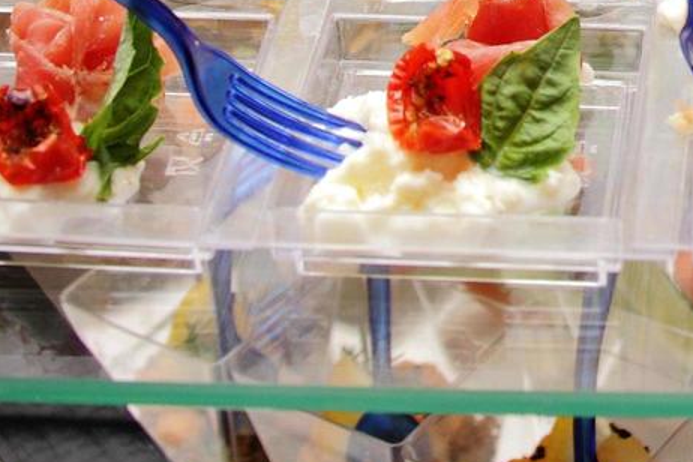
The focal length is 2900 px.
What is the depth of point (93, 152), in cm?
49.7
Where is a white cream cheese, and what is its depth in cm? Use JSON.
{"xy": [426, 176], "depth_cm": 49.0}
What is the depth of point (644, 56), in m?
0.517
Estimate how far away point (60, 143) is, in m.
0.492
